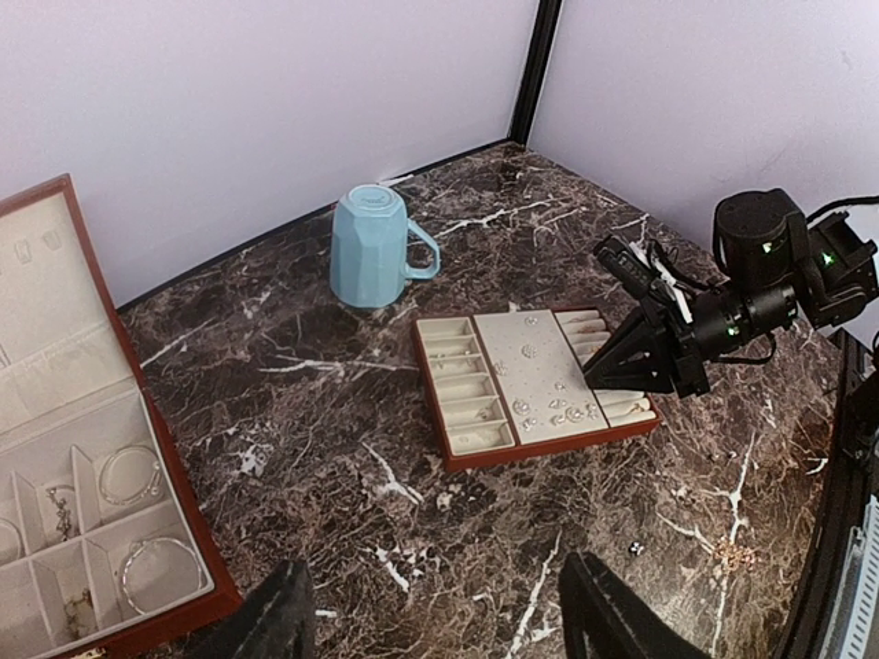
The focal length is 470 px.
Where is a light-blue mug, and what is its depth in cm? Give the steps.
Location: (371, 271)
Endpoints: (331, 270), (412, 221)
Size in pixels = √((412 − 331)² + (270 − 221)²) = 95 px
True size ≈ 9.6 cm
Depth = focal length × true size ÷ size in pixels = 470 × 9.6 ÷ 95 = 47.5 cm
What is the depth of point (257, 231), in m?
0.565
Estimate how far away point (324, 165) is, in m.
0.591
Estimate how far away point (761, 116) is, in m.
0.558
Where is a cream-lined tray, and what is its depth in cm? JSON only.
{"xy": [511, 397], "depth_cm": 40.6}
